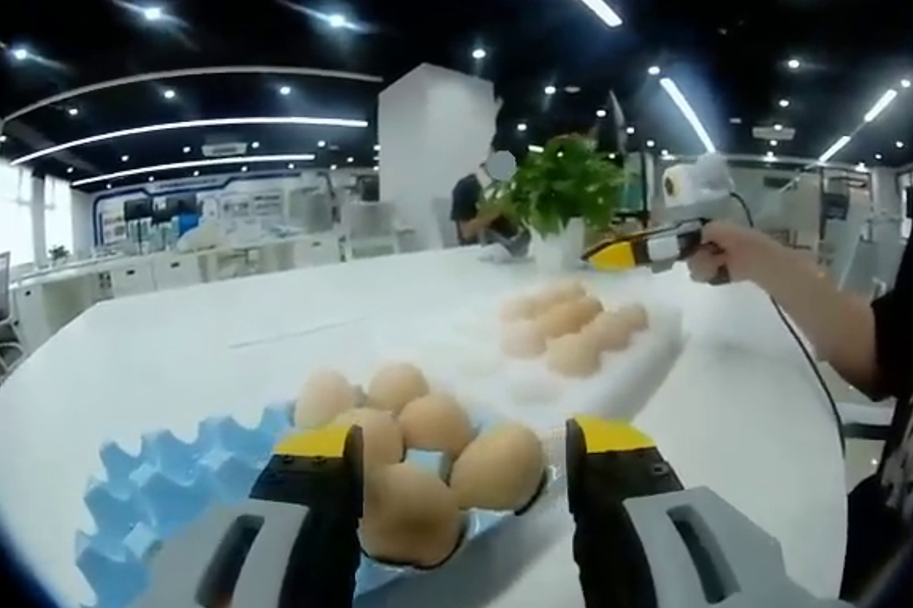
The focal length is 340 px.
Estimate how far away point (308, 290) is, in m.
0.67
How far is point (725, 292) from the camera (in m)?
0.49
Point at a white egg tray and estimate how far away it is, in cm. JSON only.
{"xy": [455, 345], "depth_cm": 29.3}
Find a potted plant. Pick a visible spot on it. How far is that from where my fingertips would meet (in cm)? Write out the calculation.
Where the fingertips would meet: pixel (450, 398), depth: about 12.4 cm
Potted plant: pixel (561, 192), depth: about 72.5 cm
Ahead = object depth - fingertip depth = 72.5 - 12.4 = 60.1 cm
Right of the fingertips: about 24.0 cm
Down from the fingertips: about -22.4 cm
Straight-line distance = sqrt(ahead^2 + right^2 + down^2) = sqrt(60.1^2 + 24.0^2 + (-22.4)^2) = 68.5 cm
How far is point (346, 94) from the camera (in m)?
4.11
